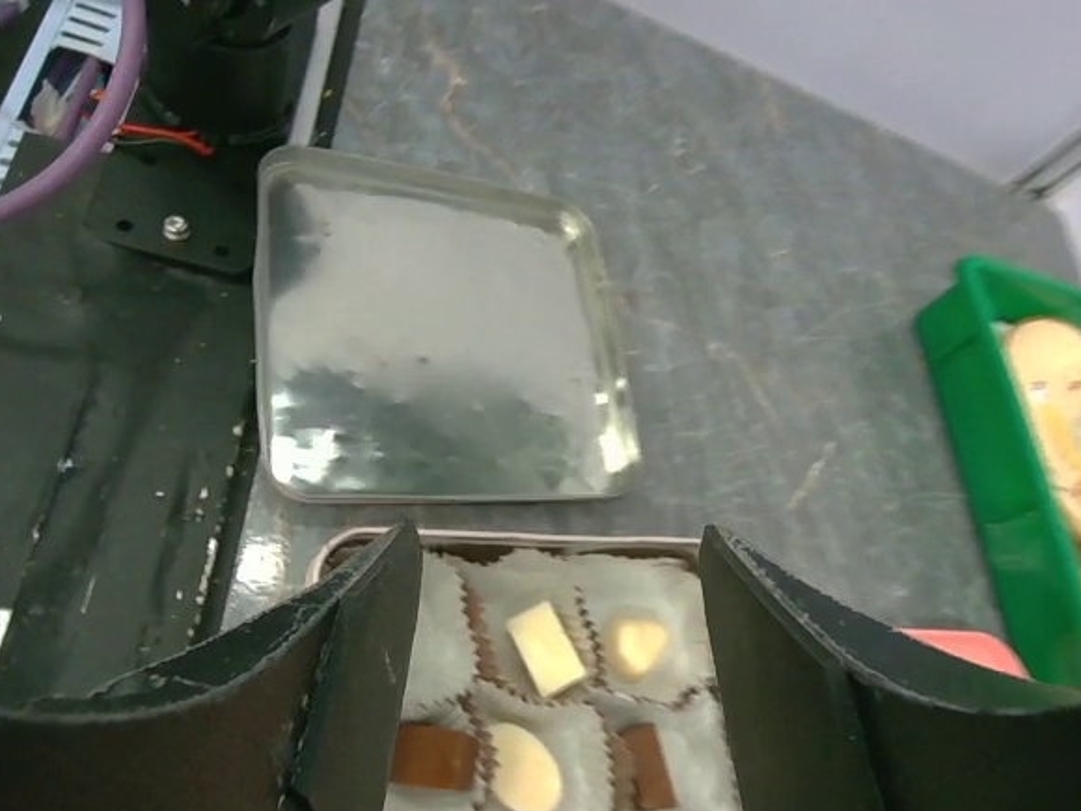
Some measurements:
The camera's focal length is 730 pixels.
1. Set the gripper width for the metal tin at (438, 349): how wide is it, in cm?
19.3
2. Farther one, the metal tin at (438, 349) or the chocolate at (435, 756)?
metal tin
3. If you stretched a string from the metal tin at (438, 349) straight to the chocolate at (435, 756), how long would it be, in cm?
19.7
